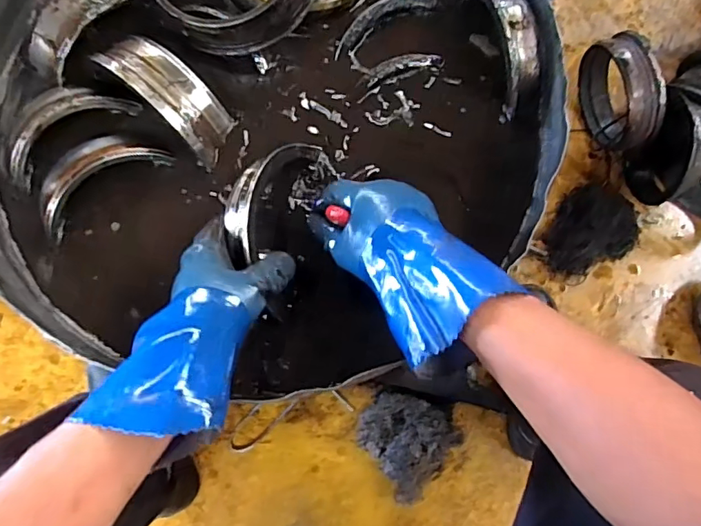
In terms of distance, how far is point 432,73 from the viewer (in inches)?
21.68

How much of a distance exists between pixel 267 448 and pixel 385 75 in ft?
1.939

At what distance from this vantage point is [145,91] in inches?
19.53

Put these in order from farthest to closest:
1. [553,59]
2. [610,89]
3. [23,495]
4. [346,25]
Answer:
[610,89]
[346,25]
[553,59]
[23,495]

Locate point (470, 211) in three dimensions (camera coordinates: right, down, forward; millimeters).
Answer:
(126, -54, 525)

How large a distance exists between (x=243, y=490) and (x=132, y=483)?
50.5cm

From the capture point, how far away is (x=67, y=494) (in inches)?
12.70

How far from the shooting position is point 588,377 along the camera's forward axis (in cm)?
30.1

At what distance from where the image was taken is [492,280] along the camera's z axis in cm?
35.2

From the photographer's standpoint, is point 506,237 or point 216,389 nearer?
point 216,389

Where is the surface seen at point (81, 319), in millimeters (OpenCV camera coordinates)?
(-259, 55, 511)

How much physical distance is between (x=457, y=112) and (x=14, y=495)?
0.490 meters

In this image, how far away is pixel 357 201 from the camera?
418 mm

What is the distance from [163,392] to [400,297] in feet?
0.564

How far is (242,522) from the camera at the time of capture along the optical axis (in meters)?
0.803

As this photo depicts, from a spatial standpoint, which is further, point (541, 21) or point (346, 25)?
point (346, 25)

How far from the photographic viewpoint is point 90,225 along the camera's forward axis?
535 millimetres

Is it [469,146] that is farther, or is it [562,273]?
[562,273]

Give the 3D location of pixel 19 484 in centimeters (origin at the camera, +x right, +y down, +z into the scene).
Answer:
(-19.2, 12.9, 31.0)

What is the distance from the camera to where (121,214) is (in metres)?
0.533

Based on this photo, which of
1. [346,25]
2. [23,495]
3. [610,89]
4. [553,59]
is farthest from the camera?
[610,89]

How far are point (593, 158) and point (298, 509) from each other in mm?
793

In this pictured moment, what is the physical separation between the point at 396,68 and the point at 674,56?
2.393 ft
